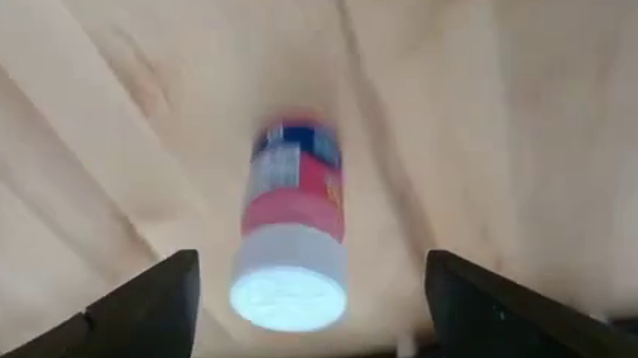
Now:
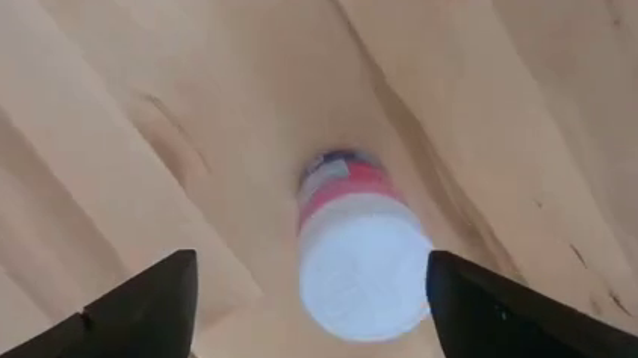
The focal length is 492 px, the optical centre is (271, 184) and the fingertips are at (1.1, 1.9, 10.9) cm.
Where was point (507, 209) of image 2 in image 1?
[438, 187]
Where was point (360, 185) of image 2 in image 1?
[304, 204]
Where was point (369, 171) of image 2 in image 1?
[319, 175]
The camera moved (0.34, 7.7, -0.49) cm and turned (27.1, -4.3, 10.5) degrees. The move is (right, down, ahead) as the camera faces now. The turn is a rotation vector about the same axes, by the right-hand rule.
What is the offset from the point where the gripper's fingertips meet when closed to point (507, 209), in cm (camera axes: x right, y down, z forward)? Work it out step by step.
In image 1: (438, 187)
Lens distortion: small
Without the rotation = (438, 187) rotated by (-27.1, 4.3, -10.5) degrees = (523, 401)
Disparity in y = 401 - 209 = 192 px
Pixels from centre = 401 - 184 = 217 px
Depth = (focal length * move down - pixels from centre * move ahead) / disparity = (492 * 7.7 - 217 * (-0.49)) / 192 = (3788.4 - (-106.33)) / 192 = 3894.73 / 192 = 20.3 cm
Right of the camera = (x - centre x) * depth / focal length = (507 - 271) * 20.3 / 492 = 9.7 cm
Down from the camera = (y - centre y) * depth / focal length = (209 - 184) * 20.3 / 492 = 1.0 cm
Offset = (right, down, depth) - fingertips = (9.7, 1.0, 20.3) - (1.1, 1.9, 10.9) = (8.6, -0.9, 9.4) cm
Is that point where the fingertips would close? no
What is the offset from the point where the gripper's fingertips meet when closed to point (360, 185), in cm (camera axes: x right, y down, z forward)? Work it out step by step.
In image 1: (304, 204)
Lens distortion: small
Without the rotation = (304, 204) rotated by (-27.1, 4.3, -10.5) degrees = (377, 450)
Disparity in y = 450 - 185 = 265 px
Pixels from centre = 450 - 184 = 266 px
Depth = (focal length * move down - pixels from centre * move ahead) / disparity = (492 * 7.7 - 266 * (-0.49)) / 265 = (3788.4 - (-130.34)) / 265 = 3918.74 / 265 = 14.8 cm
Right of the camera = (x - centre x) * depth / focal length = (360 - 271) * 14.8 / 492 = 2.7 cm
Down from the camera = (y - centre y) * depth / focal length = (185 - 184) * 14.8 / 492 = 0.0 cm
Offset = (right, down, depth) - fingertips = (2.7, 0.0, 14.8) - (1.1, 1.9, 10.9) = (1.6, -1.9, 3.9) cm
Is that point where the fingertips would close? no
